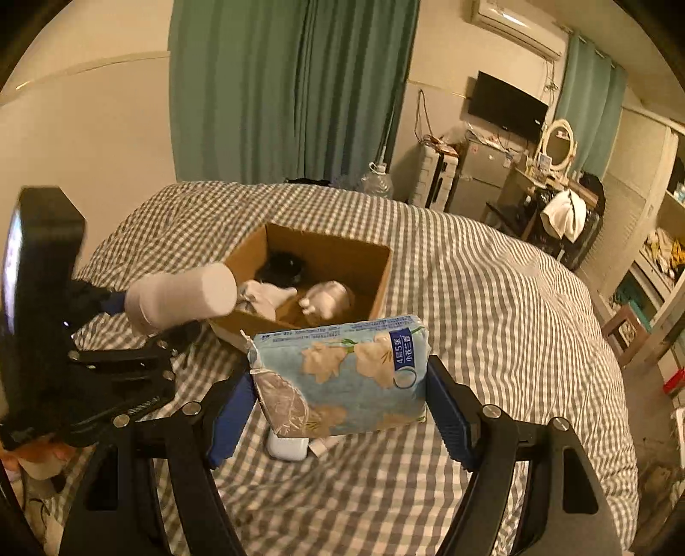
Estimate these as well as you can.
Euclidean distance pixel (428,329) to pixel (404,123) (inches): 86
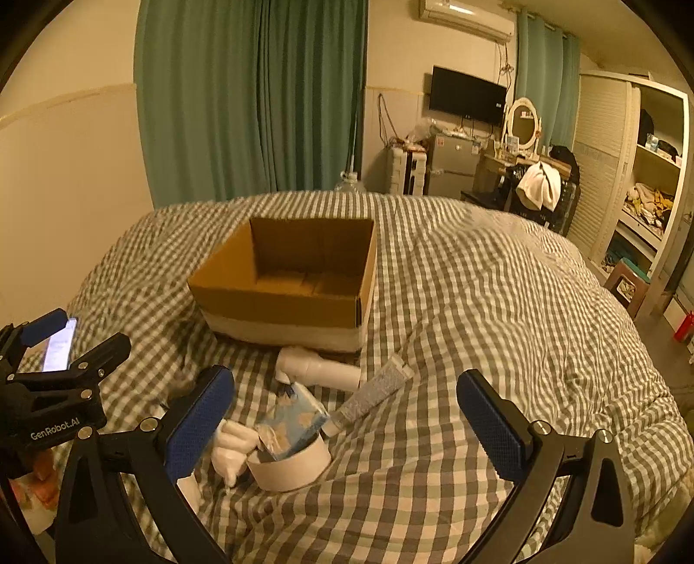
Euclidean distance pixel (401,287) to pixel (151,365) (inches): 15
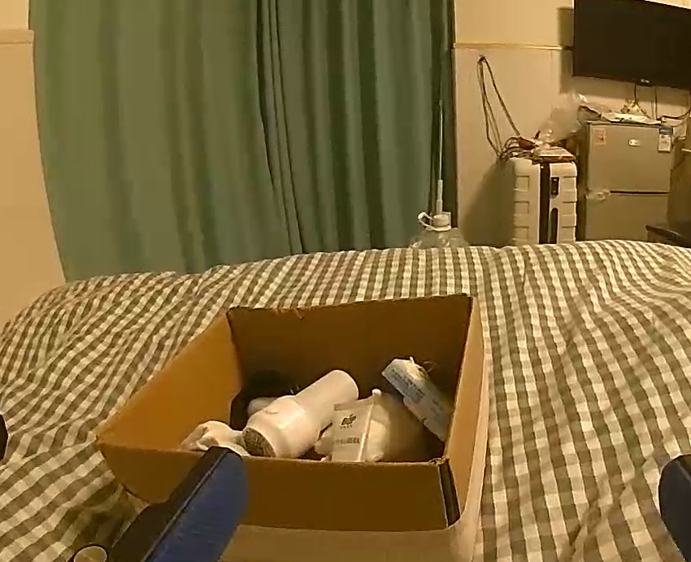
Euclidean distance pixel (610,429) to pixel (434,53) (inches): 88
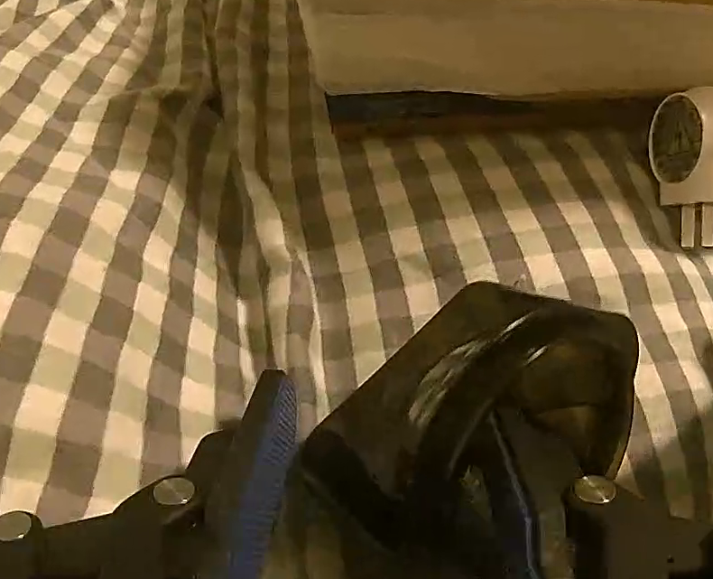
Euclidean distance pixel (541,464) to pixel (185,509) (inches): 2
